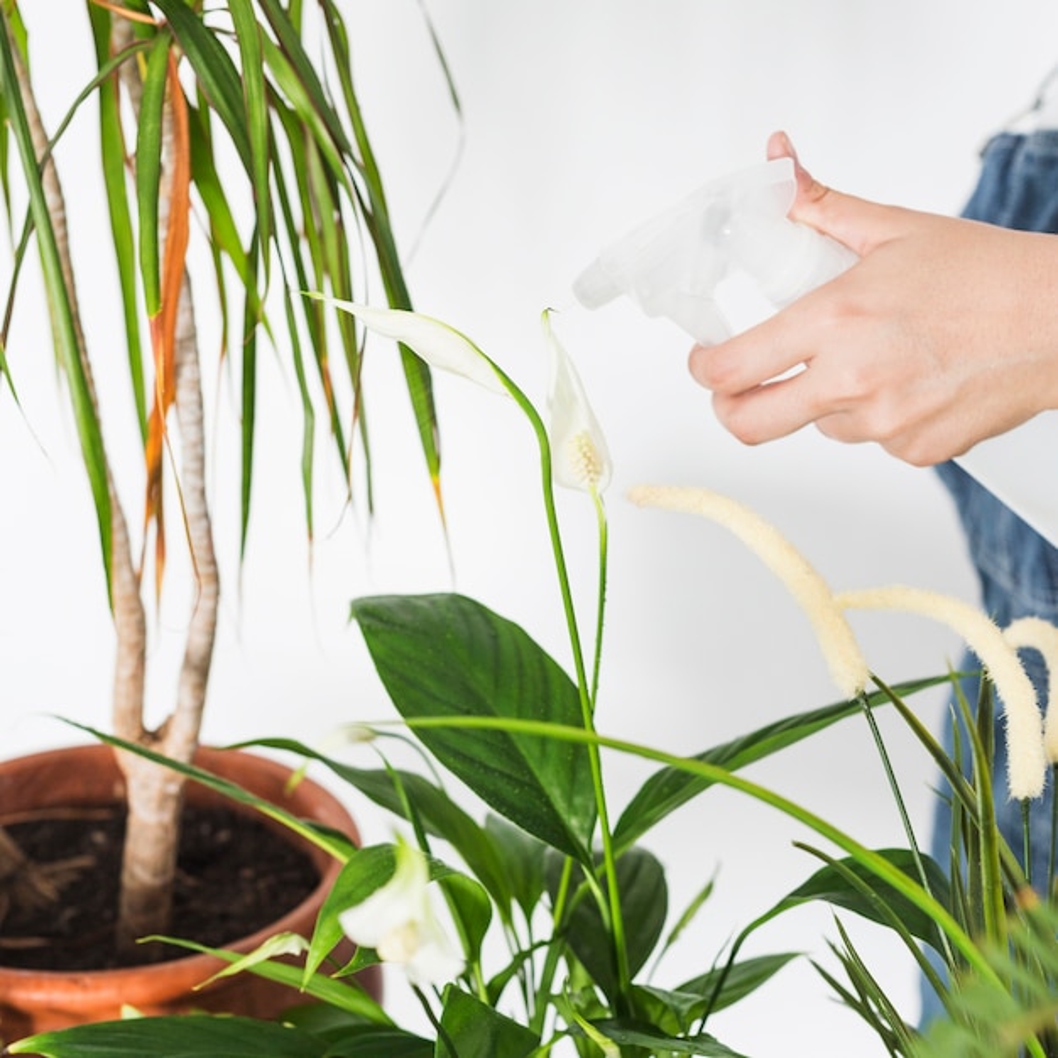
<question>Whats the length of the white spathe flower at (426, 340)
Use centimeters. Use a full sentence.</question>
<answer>The length of the white spathe flower at (426, 340) is about 7.3 cm.</answer>
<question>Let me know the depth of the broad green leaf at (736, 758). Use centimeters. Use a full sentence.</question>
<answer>The range from the camera to the broad green leaf at (736, 758) is 89.6 cm.</answer>
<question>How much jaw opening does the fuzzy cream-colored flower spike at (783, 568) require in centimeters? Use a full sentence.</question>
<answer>The breadth of the fuzzy cream-colored flower spike at (783, 568) is about 1.1 cm.</answer>
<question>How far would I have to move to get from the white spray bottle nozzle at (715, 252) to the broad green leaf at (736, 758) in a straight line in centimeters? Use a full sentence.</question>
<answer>Measured in 3D, the distance from the white spray bottle nozzle at (715, 252) to the broad green leaf at (736, 758) is 20.4 cm.</answer>
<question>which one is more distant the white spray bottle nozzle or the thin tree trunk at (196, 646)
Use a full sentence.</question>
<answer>Of the pair the white spray bottle nozzle and the thin tree trunk at (196, 646), the one farther out is the thin tree trunk.</answer>
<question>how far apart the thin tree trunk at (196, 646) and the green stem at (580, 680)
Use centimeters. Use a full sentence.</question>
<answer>Taking depth into account, the thin tree trunk at (196, 646) and the green stem at (580, 680) are 31.9 cm apart.</answer>
